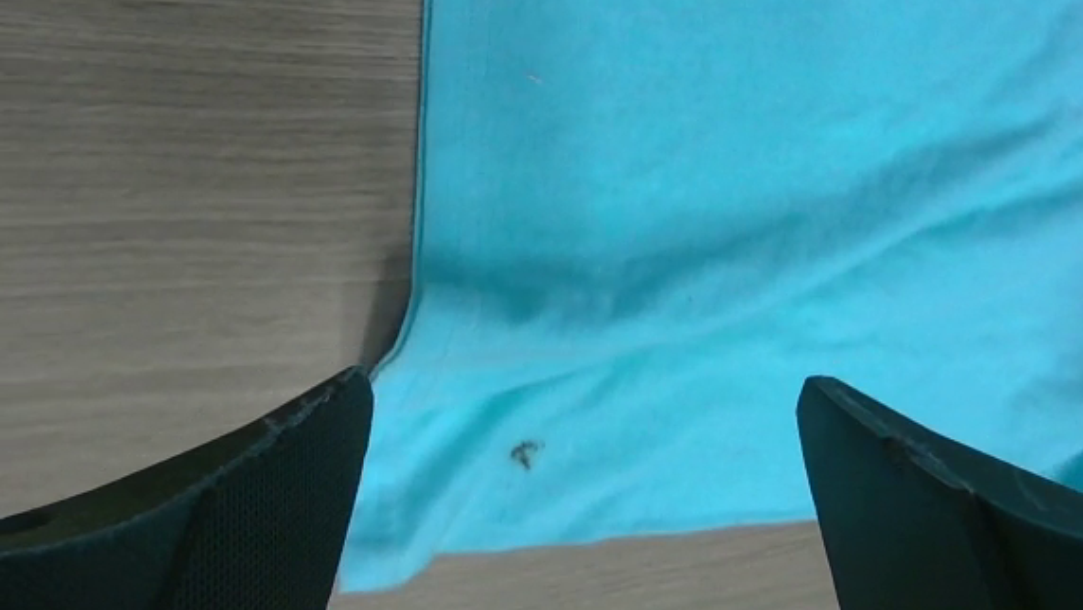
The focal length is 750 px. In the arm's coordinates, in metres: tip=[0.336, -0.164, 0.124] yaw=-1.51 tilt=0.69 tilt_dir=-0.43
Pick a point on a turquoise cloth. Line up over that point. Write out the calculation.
Turquoise cloth: at (792, 107)
Where the gripper would land: (478, 265)
Gap right in the image: about 0.117 m
Gap up in the image: about 0.049 m
Image right, in the arm's axes = (cos(yaw), sin(yaw)) = (cos(-1.51), sin(-1.51)) = (0.061, -0.998)
Image up, in the arm's axes = (-sin(yaw), cos(yaw)) = (0.998, 0.061)
Move = gap right * image right + gap up * image up = 0.117 * (0.061, -0.998) + 0.049 * (0.998, 0.061) = (0.056, -0.114) m
New position = tip + move = (0.336, -0.164) + (0.056, -0.114) = (0.392, -0.278) m
Length of the move = sqrt(0.056^2 + (-0.114)^2) = 0.127 m
Lined up already (within 0.02 m)? 0.127 >= 0.02, so no
